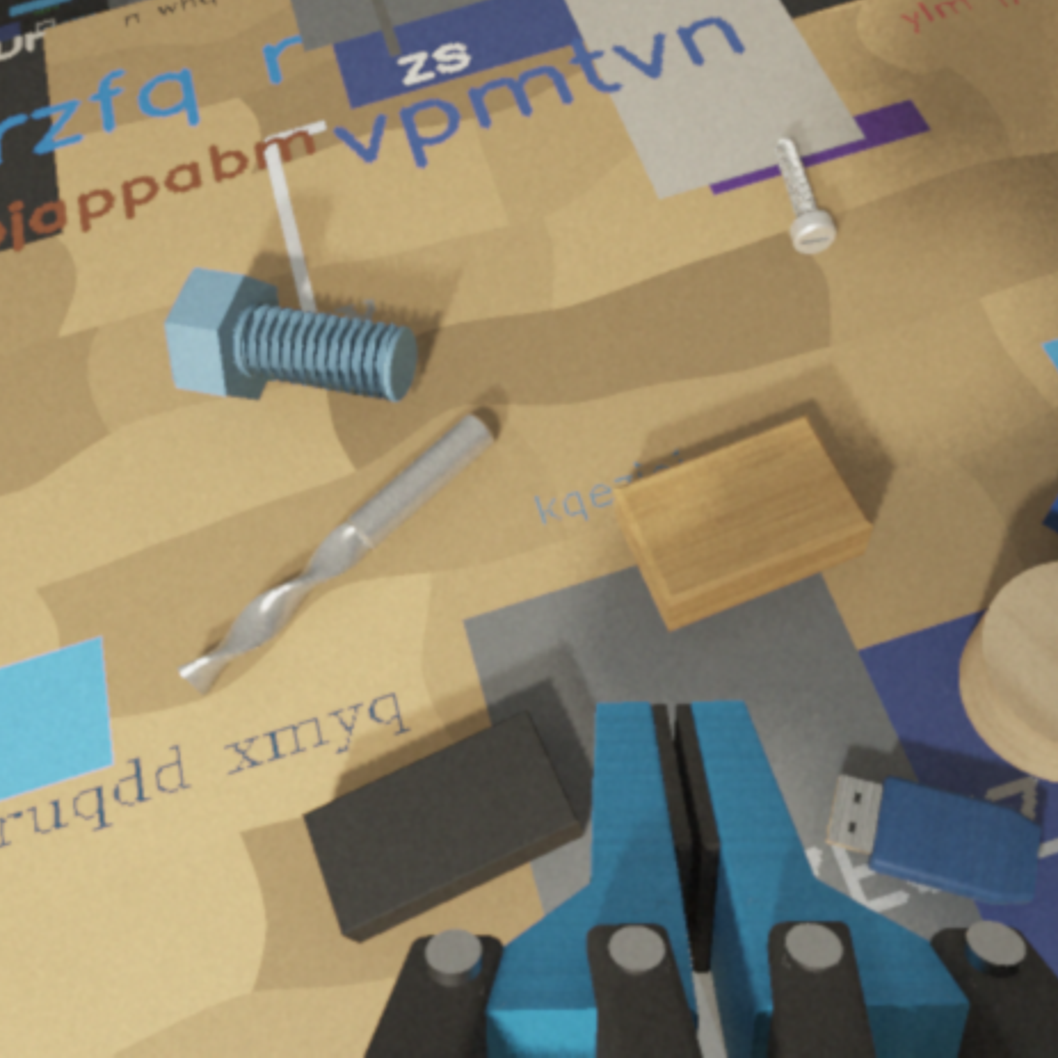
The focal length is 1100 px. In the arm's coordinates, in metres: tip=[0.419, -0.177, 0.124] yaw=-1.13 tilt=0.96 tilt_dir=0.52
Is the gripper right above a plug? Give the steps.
Plug: pixel (938, 837)
Going straight down, the gripper lands at: (672, 905)
Gap right in the image: about 0.054 m
Gap up in the image: about 0.011 m
Image right, in the arm's axes = (cos(yaw), sin(yaw)) = (cos(-1.13), sin(-1.13)) = (0.427, -0.904)
Image up, in the arm's axes = (-sin(yaw), cos(yaw)) = (0.904, 0.427)
Move = gap right * image right + gap up * image up = 0.054 * (0.427, -0.904) + 0.011 * (0.904, 0.427) = (0.033, -0.044) m
New position = tip + move = (0.419, -0.177) + (0.033, -0.044) = (0.452, -0.221) m
Distance to move = sqrt(0.033^2 + (-0.044)^2) = 0.055 m
Lined up (within 0.02 m)? 0.055 >= 0.02, so no
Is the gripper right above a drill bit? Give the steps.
Drill bit: pixel (348, 544)
Going straight down, the gripper lands at: (672, 905)
Gap right in the image: about -0.072 m
Gap up in the image: about 0.085 m
Image right, in the arm's axes = (cos(yaw), sin(yaw)) = (cos(-1.13), sin(-1.13)) = (0.427, -0.904)
Image up, in the arm's axes = (-sin(yaw), cos(yaw)) = (0.904, 0.427)
Move = gap right * image right + gap up * image up = -0.072 * (0.427, -0.904) + 0.085 * (0.904, 0.427) = (0.046, 0.101) m
New position = tip + move = (0.419, -0.177) + (0.046, 0.101) = (0.465, -0.076) m
Distance to move = sqrt(0.046^2 + 0.101^2) = 0.111 m
Lined up (within 0.02 m)? 0.111 >= 0.02, so no
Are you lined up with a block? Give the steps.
Block: pixel (439, 828)
Going straight down, the gripper lands at: (672, 905)
Gap right in the image: about -0.046 m
Gap up in the image: about 0.015 m
Image right, in the arm's axes = (cos(yaw), sin(yaw)) = (cos(-1.13), sin(-1.13)) = (0.427, -0.904)
Image up, in the arm's axes = (-sin(yaw), cos(yaw)) = (0.904, 0.427)
Move = gap right * image right + gap up * image up = -0.046 * (0.427, -0.904) + 0.015 * (0.904, 0.427) = (-0.006, 0.048) m
New position = tip + move = (0.419, -0.177) + (-0.006, 0.048) = (0.413, -0.129) m
Distance to move = sqrt((-0.006)^2 + 0.048^2) = 0.048 m
Lined up (within 0.02 m)? 0.048 >= 0.02, so no
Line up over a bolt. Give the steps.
Bolt: pixel (277, 343)
Going straight down, the gripper lands at: (672, 905)
Gap right in the image: about -0.090 m
Gap up in the image: about 0.135 m
Image right, in the arm's axes = (cos(yaw), sin(yaw)) = (cos(-1.13), sin(-1.13)) = (0.427, -0.904)
Image up, in the arm's axes = (-sin(yaw), cos(yaw)) = (0.904, 0.427)
Move = gap right * image right + gap up * image up = -0.090 * (0.427, -0.904) + 0.135 * (0.904, 0.427) = (0.084, 0.139) m
New position = tip + move = (0.419, -0.177) + (0.084, 0.139) = (0.503, -0.038) m
Distance to move = sqrt(0.084^2 + 0.139^2) = 0.162 m
Lined up already (within 0.02 m)? 0.162 >= 0.02, so no
